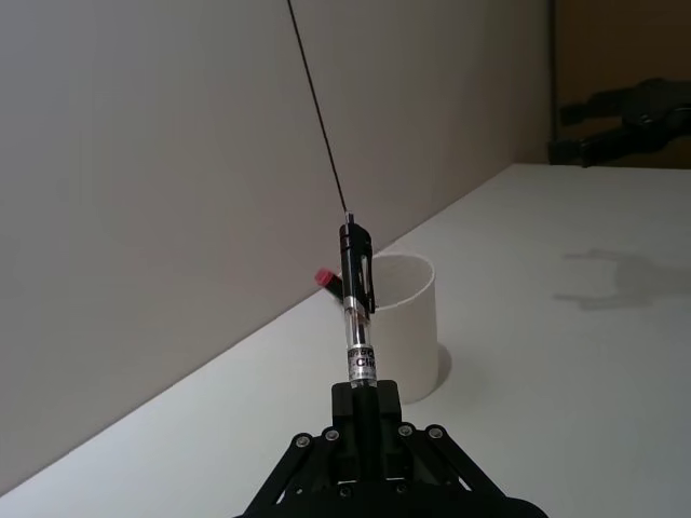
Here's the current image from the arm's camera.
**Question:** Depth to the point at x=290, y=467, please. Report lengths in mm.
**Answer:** Approximately 134 millimetres.

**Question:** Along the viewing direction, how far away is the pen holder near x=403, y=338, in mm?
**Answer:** Approximately 333 millimetres.

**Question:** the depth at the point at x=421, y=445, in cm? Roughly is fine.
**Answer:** Approximately 14 centimetres.

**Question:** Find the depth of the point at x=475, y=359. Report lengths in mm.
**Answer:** Approximately 405 millimetres.

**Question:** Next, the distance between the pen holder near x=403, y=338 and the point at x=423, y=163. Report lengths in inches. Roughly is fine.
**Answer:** Approximately 16 inches.

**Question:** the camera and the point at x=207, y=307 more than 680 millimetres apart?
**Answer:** No.

